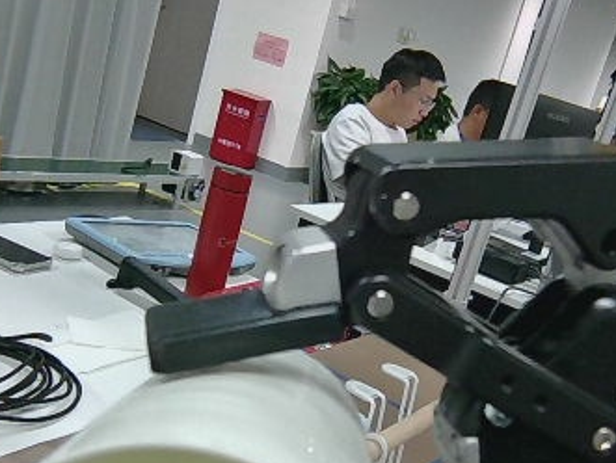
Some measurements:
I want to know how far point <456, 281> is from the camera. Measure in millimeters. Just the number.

1430

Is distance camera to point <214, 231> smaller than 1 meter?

no

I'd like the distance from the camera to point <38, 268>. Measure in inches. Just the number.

52.8

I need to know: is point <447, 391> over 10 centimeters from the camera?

yes

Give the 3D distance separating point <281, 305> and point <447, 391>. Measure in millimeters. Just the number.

46

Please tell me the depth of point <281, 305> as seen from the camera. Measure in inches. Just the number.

6.5

